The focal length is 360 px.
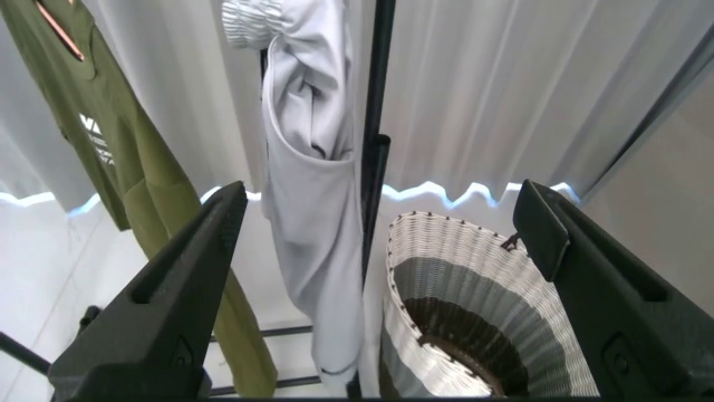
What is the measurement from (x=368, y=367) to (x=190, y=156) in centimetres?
89.8

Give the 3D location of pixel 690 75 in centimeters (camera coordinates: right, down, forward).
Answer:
(104.9, -39.5, 111.4)

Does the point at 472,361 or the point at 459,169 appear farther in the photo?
the point at 459,169

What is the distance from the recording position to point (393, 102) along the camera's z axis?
117.9 centimetres

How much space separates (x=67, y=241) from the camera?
1175mm

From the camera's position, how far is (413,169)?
1438 mm

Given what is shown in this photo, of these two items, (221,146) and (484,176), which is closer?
(221,146)

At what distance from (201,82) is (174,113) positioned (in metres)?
0.147

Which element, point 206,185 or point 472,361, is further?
point 206,185

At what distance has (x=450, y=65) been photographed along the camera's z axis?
109.5cm

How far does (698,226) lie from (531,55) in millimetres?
663

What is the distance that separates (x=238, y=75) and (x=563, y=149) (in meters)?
1.245

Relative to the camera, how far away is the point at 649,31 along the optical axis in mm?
1077

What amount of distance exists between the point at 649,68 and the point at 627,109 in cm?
16.1

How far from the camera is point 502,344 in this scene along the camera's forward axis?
93.8 centimetres

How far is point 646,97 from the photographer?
1.252m

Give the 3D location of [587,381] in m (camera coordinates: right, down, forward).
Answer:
(0.445, 0.346, 0.682)

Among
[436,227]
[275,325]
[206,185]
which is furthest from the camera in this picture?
[206,185]

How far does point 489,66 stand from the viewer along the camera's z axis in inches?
43.81

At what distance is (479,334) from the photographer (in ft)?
3.183

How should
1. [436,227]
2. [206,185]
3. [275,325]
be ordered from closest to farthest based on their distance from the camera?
[436,227], [275,325], [206,185]

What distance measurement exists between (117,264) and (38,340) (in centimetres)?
27.0

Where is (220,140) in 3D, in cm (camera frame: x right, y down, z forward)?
(-45.6, -20.6, 120.9)
